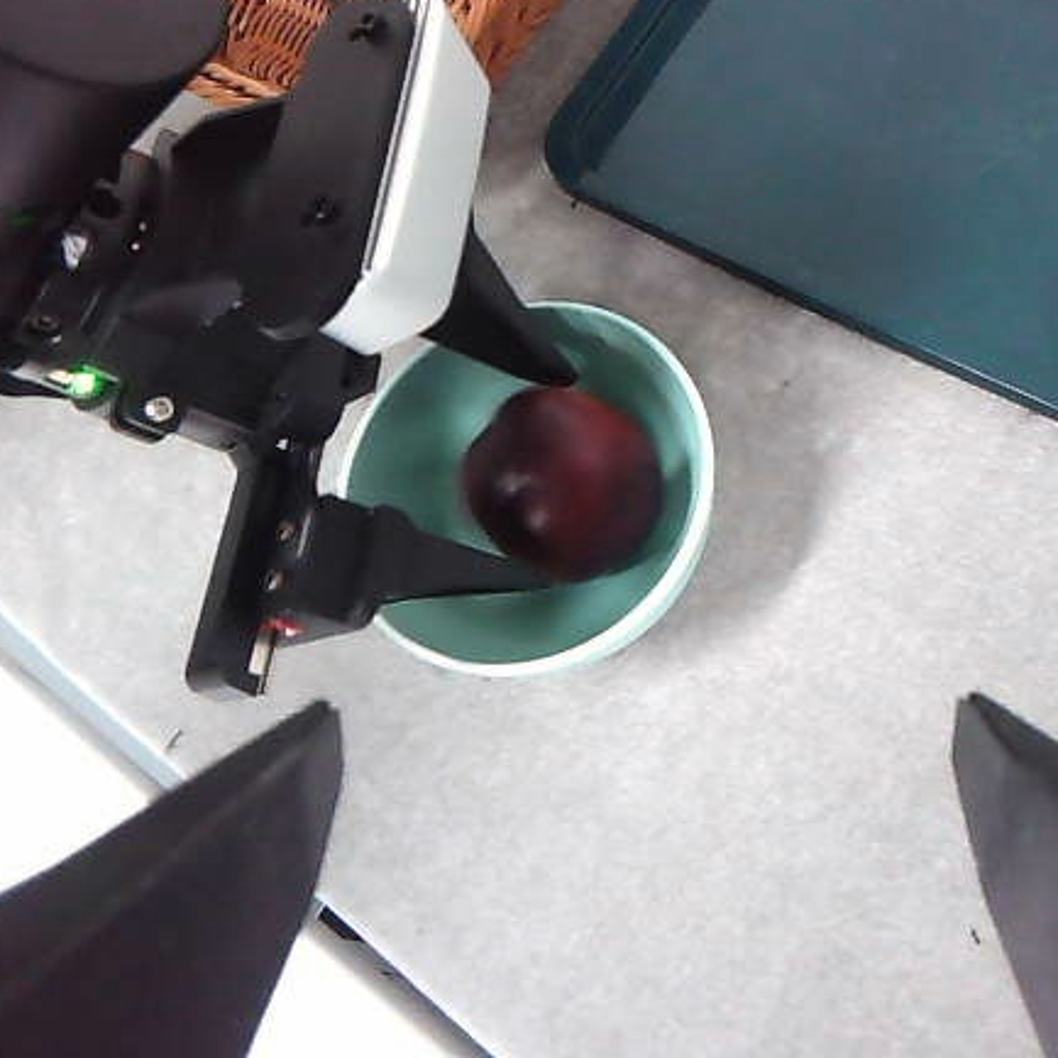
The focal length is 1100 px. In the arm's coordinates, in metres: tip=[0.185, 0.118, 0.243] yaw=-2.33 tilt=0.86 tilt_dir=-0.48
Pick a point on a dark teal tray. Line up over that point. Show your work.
Dark teal tray: pixel (973, 152)
Where the gripper would land: (874, 898)
Offset right in the picture ≈ 0.055 m
Offset up in the picture ≈ 0.245 m
Picture right, in the arm's axes = (cos(yaw), sin(yaw)) = (cos(-2.33), sin(-2.33)) = (-0.688, -0.725)
Picture up, in the arm's axes = (-sin(yaw), cos(yaw)) = (0.725, -0.688)
Move = offset right · picture right + offset up · picture up = 0.055 · (-0.688, -0.725) + 0.245 · (0.725, -0.688) = (0.140, -0.208) m
New position = tip + move = (0.185, 0.118) + (0.140, -0.208) = (0.325, -0.090) m
Length of the move = √(0.140² + (-0.208)²) = 0.251 m
Lined up before moving (within 0.02 m)? 0.251 ≥ 0.02, so no
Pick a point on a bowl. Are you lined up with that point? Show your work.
Bowl: pixel (678, 533)
Where the gripper would land: (874, 898)
Offset right in the picture ≈ -0.050 m
Offset up in the picture ≈ 0.105 m
Picture right, in the arm's axes = (cos(yaw), sin(yaw)) = (cos(-2.33), sin(-2.33)) = (-0.688, -0.725)
Picture up, in the arm's axes = (-sin(yaw), cos(yaw)) = (0.725, -0.688)
Move = offset right · picture right + offset up · picture up = -0.050 · (-0.688, -0.725) + 0.105 · (0.725, -0.688) = (0.111, -0.036) m
New position = tip + move = (0.185, 0.118) + (0.111, -0.036) = (0.296, 0.082) m
Length of the move = √(0.111² + (-0.036)²) = 0.117 m
Lined up (within 0.02 m)? 0.117 ≥ 0.02, so no
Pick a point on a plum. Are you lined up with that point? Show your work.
Plum: pixel (563, 480)
Where the gripper would land: (874, 898)
Offset right in the picture ≈ -0.074 m
Offset up in the picture ≈ 0.109 m
Picture right, in the arm's axes = (cos(yaw), sin(yaw)) = (cos(-2.33), sin(-2.33)) = (-0.688, -0.725)
Picture up, in the arm's axes = (-sin(yaw), cos(yaw)) = (0.725, -0.688)
Move = offset right · picture right + offset up · picture up = -0.074 · (-0.688, -0.725) + 0.109 · (0.725, -0.688) = (0.130, -0.021) m
New position = tip + move = (0.185, 0.118) + (0.130, -0.021) = (0.315, 0.097) m
Length of the move = √(0.130² + (-0.021)²) = 0.132 m
Lined up (within 0.02 m)? 0.132 ≥ 0.02, so no
